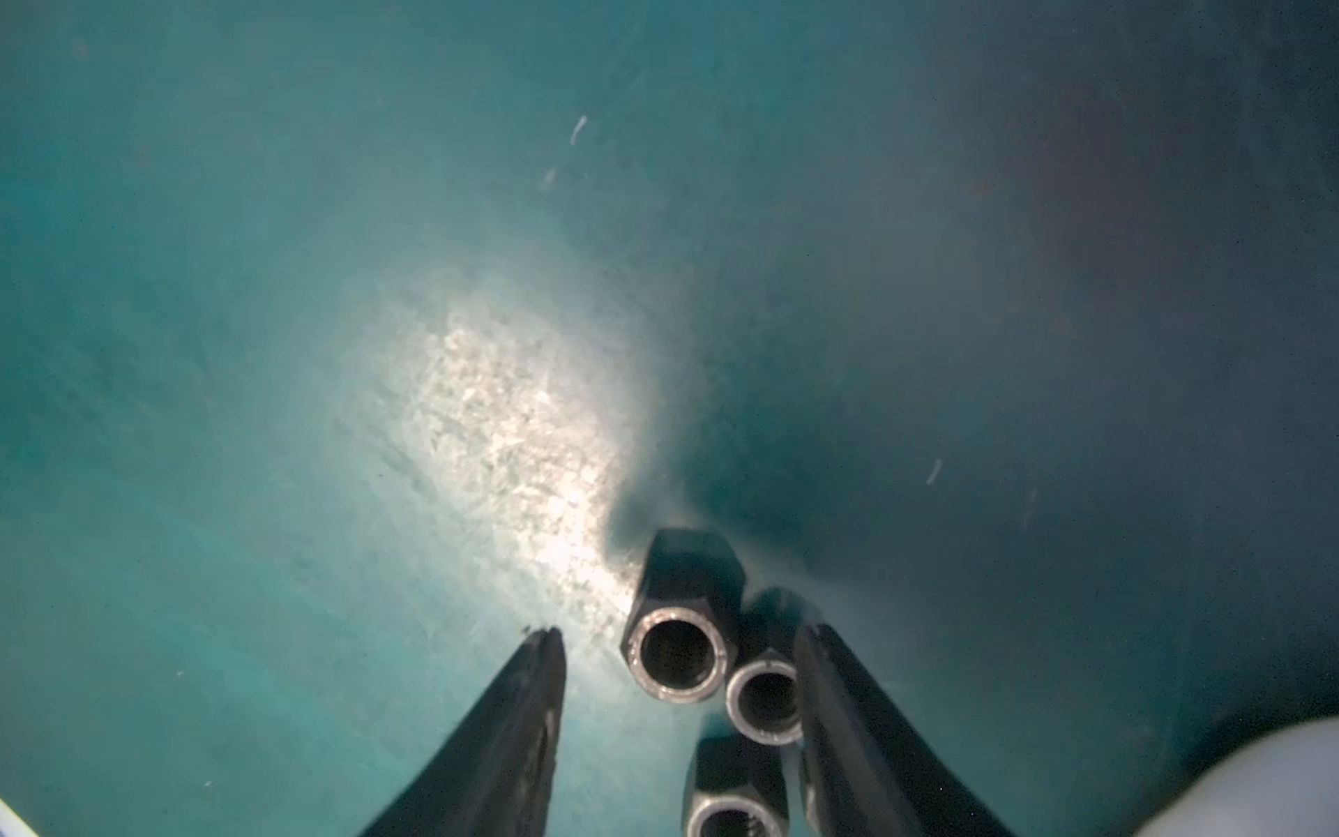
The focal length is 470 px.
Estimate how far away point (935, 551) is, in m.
0.11
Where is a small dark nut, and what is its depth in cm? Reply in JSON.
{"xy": [736, 782], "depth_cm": 11.1}
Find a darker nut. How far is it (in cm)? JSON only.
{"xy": [681, 649], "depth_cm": 10.6}
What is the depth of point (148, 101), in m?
0.11
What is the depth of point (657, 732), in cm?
12.2
